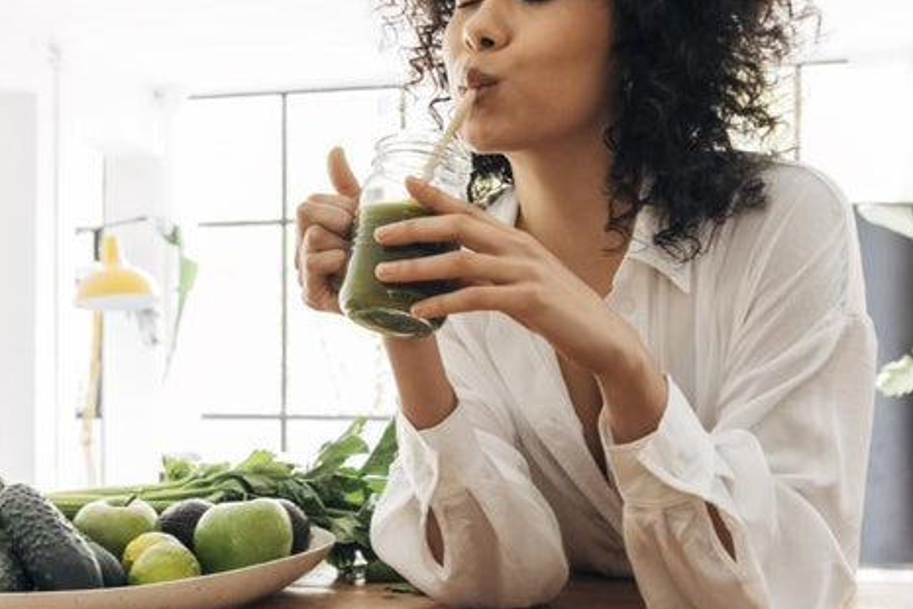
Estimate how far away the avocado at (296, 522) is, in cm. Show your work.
Endpoints: (286, 499), (301, 553)
True span ≈ 6.0 cm
Span in pixels = √((301 − 286)² + (553 − 499)²) = 56 px
Focal length ≈ 1090 px
Distance from the camera = focal length × true span / span in pixels = 1090 × 6.0 / 56 = 116.8 cm
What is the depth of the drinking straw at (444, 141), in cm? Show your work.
Endpoints: (473, 90), (427, 179)
True span ≈ 8.1 cm
Span in pixels = √((473 − 427)² + (179 − 90)²) = 100 px
Distance from the camera = focal length × true span / span in pixels = 1090 × 8.1 / 100 = 88.3 cm
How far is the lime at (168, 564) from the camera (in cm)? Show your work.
Endpoints: (127, 573), (198, 562)
True span ≈ 6.7 cm
Span in pixels = √((198 − 127)² + (573 − 562)²) = 72 px
Distance from the camera = focal length × true span / span in pixels = 1090 × 6.7 / 72 = 101.4 cm
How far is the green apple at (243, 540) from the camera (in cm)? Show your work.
Endpoints: (193, 535), (294, 535)
True span ≈ 10.0 cm
Span in pixels = 294 − 193 = 101 px
Distance from the camera = focal length × true span / span in pixels = 1090 × 10.0 / 101 = 107.9 cm
